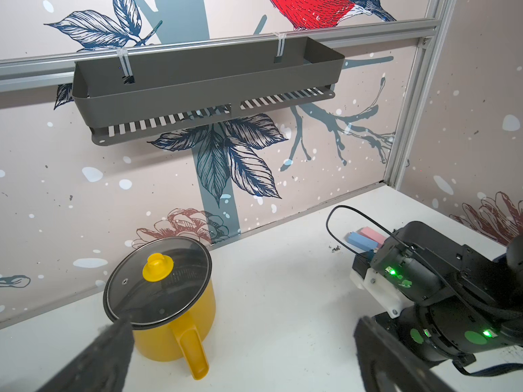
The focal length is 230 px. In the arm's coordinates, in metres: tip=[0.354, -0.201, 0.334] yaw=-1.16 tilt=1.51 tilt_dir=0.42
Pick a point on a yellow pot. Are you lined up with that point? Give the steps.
Yellow pot: at (159, 290)
Spot straight below the gripper: below the picture
Offset right in the picture ≈ -0.142 m
Offset up in the picture ≈ 0.174 m
Picture right, in the arm's axes = (cos(yaw), sin(yaw)) = (cos(-1.16), sin(-1.16)) = (0.399, -0.917)
Picture up, in the arm's axes = (-sin(yaw), cos(yaw)) = (0.917, 0.399)
Move = offset right × picture right + offset up × picture up = -0.142 × (0.399, -0.917) + 0.174 × (0.917, 0.399) = (0.103, 0.200) m
New position = tip + move = (0.354, -0.201) + (0.103, 0.200) = (0.457, -0.001) m
Distance to move = √(0.103² + 0.200²) = 0.225 m
Lined up (within 0.02 m)? 0.225 ≥ 0.02, so no
